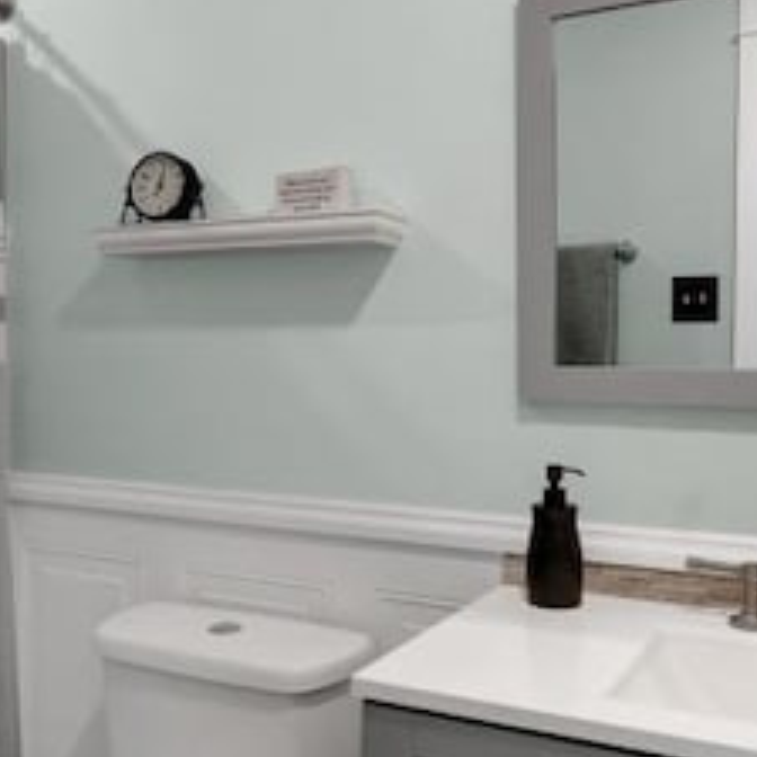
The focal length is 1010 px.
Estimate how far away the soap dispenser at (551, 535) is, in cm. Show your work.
Endpoints: (554, 462), (554, 609)
Actual span ≈ 21.4 cm
Span in the image = 609 - 462 = 147 px
Distance from the camera = focal length × actual span / span in the image = 1010 × 21.4 / 147 = 147.0 cm
